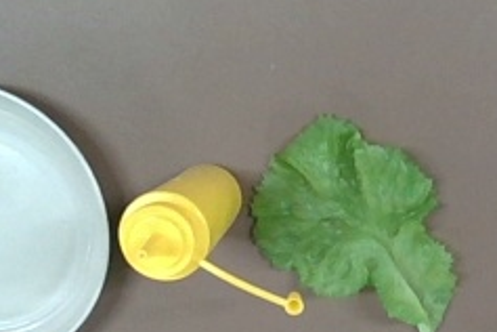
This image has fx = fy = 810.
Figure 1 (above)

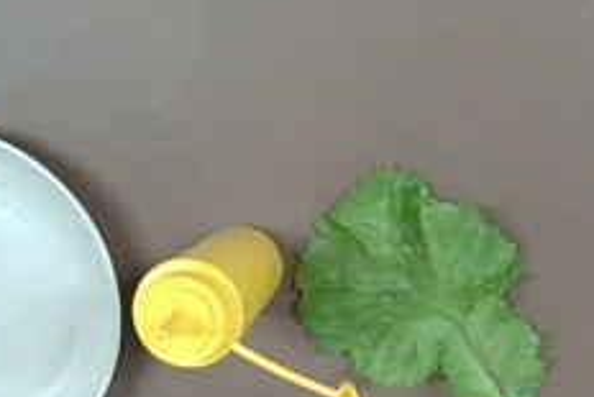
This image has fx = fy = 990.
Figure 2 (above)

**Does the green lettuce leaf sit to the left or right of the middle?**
right

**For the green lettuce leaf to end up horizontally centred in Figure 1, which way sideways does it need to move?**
left

